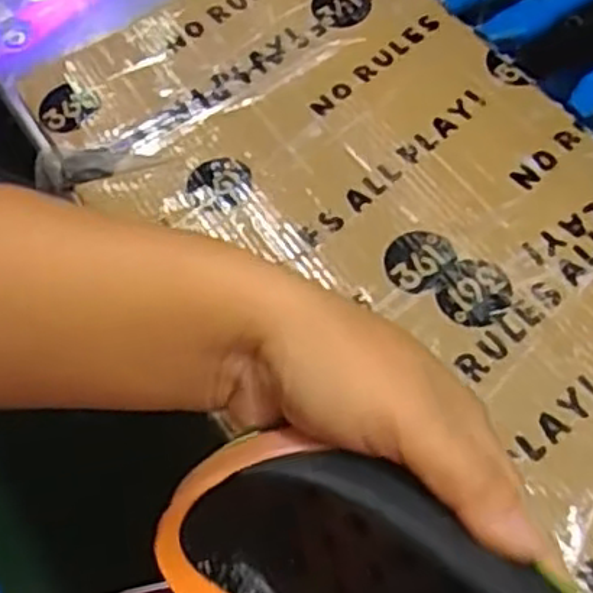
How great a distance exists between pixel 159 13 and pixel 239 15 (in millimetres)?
47

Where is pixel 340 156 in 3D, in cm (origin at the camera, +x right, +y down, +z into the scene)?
(2.3, -7.2, 44.4)

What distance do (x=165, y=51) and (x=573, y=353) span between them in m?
0.276

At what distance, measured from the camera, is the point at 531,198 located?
1.394ft

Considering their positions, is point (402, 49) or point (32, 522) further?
point (32, 522)

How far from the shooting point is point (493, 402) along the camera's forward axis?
14.88 inches

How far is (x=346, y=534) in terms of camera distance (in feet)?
0.937

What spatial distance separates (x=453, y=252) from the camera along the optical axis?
0.415m

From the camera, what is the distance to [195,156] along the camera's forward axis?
17.90 inches

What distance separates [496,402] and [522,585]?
142 mm

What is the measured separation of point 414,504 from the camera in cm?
25.4

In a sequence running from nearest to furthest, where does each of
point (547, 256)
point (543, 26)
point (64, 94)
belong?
point (547, 256) < point (64, 94) < point (543, 26)

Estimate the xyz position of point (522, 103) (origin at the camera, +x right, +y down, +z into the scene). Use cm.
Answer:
(11.9, -10.1, 45.4)

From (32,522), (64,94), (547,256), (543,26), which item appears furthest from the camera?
(32,522)

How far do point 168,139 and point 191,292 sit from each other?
207 millimetres

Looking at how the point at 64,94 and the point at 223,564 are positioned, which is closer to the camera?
the point at 223,564

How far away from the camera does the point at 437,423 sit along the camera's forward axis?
0.826 ft

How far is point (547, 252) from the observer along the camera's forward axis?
41.1 centimetres

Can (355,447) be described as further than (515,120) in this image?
No

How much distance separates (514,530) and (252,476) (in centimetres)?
7.7

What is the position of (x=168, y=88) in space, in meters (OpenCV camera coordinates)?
(-0.071, -0.116, 0.476)

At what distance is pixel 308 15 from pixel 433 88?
92 millimetres

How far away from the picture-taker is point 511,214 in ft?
1.383
